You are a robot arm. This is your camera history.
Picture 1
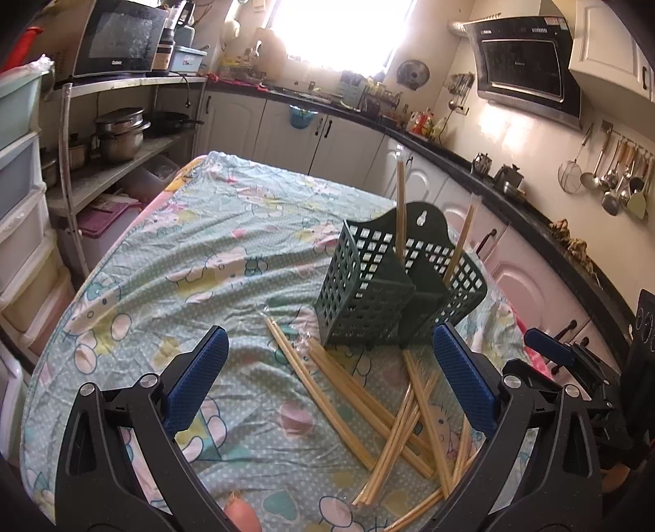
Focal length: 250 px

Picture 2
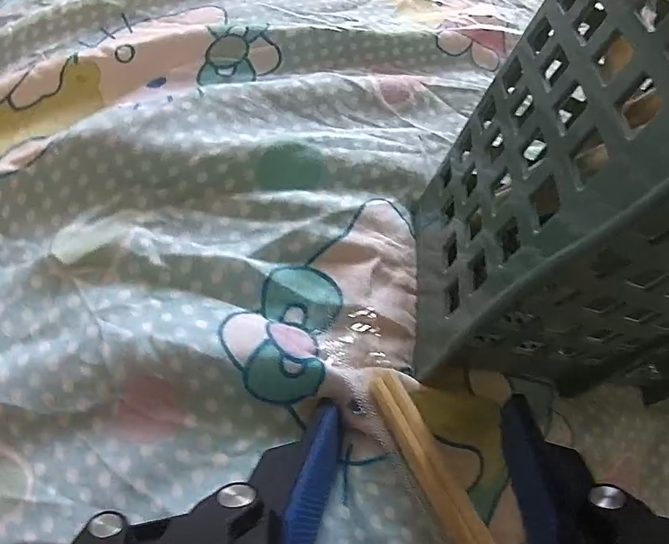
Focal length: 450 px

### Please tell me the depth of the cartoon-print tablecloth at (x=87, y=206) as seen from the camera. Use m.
0.122 m

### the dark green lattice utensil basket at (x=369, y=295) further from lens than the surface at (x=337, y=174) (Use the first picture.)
No

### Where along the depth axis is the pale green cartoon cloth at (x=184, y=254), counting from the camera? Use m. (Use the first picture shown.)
0.296 m

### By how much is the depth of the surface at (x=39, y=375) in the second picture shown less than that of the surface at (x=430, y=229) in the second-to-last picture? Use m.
0.179 m

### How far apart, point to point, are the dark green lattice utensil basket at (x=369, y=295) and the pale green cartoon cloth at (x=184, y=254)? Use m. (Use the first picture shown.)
0.240 m

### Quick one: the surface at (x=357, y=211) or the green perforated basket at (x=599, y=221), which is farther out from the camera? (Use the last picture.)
The surface at (x=357, y=211)

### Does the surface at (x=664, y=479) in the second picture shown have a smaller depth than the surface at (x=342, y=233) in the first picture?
Yes

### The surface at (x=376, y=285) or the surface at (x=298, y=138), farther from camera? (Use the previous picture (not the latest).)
The surface at (x=298, y=138)

